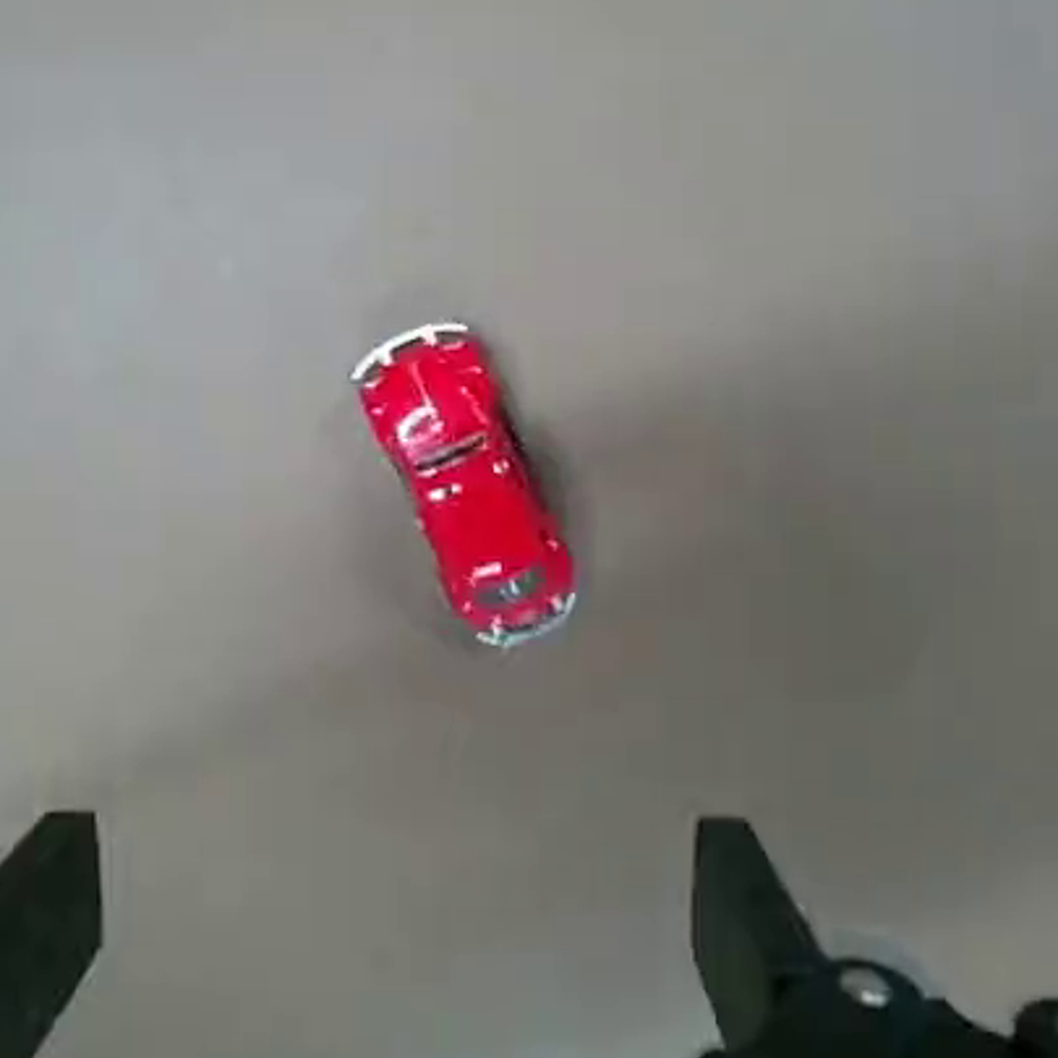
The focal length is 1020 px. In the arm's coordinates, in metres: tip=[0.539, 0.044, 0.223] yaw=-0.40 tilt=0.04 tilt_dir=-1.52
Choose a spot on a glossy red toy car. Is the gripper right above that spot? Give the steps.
Glossy red toy car: pixel (432, 398)
Where the gripper would land: (433, 557)
Offset right in the image: about 0.000 m
Offset up in the image: about 0.056 m
Image right, in the arm's axes = (cos(yaw), sin(yaw)) = (cos(-0.40), sin(-0.40)) = (0.921, -0.389)
Image up, in the arm's axes = (-sin(yaw), cos(yaw)) = (0.389, 0.921)
Move = offset right * image right + offset up * image up = 0.000 * (0.921, -0.389) + 0.056 * (0.389, 0.921) = (0.022, 0.052) m
Goal = tip + move = (0.539, 0.044) + (0.022, 0.052) = (0.561, 0.096) m
Length of the move = sqrt(0.022^2 + 0.052^2) = 0.056 m
Lined up (within 0.02 m)? 0.056 >= 0.02, so no
